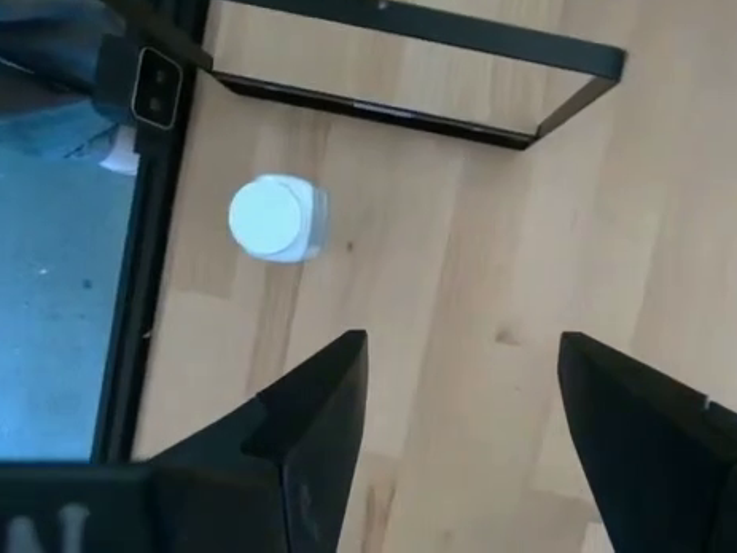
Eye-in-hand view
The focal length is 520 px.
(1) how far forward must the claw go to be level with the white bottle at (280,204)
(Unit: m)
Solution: 0.168 metres.
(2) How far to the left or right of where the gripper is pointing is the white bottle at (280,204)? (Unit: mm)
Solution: Left 82 millimetres.
